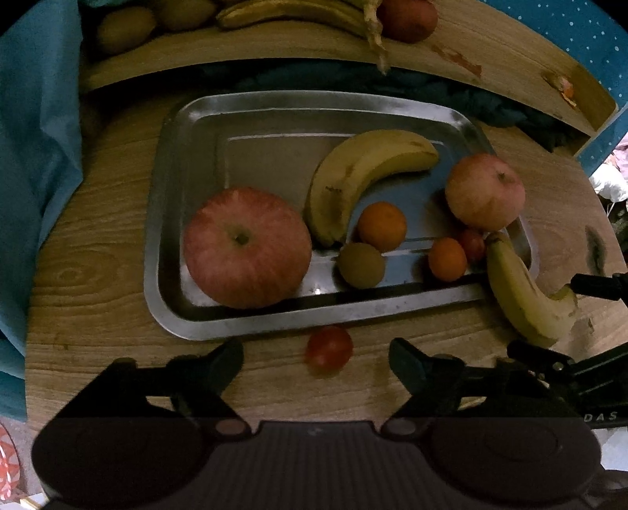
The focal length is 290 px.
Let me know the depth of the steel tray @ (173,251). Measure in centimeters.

Around 16.9 cm

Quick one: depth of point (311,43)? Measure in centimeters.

Around 18.6 cm

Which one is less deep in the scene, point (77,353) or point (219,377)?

Point (219,377)

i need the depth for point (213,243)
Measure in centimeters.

Around 12.3 cm

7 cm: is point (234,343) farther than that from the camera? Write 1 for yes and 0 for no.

1

